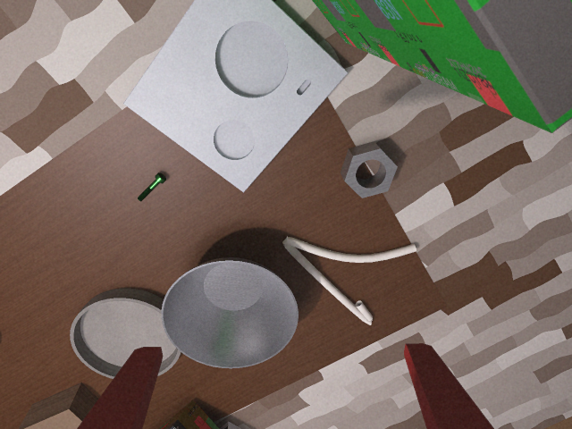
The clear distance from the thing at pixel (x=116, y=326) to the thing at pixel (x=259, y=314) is 0.7 in.
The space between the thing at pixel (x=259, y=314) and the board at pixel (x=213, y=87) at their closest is 1.8 in.
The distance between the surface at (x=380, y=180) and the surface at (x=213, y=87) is 5.0 in.
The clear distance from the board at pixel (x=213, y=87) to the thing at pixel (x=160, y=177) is 1.1 in.
